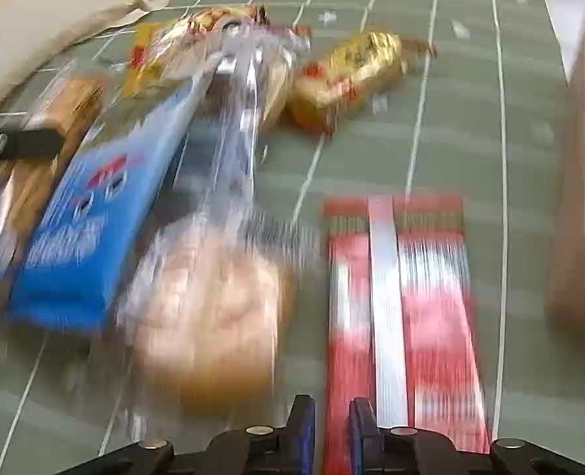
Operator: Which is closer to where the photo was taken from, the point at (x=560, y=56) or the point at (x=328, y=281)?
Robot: Closer: the point at (x=328, y=281)
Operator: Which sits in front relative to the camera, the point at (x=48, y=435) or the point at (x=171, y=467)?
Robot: The point at (x=171, y=467) is closer to the camera.
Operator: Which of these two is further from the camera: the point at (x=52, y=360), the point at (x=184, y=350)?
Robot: The point at (x=52, y=360) is the more distant one.
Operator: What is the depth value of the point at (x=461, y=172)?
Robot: I'd estimate 242 mm.
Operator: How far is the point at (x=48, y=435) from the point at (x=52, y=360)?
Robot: Close to 35 mm.
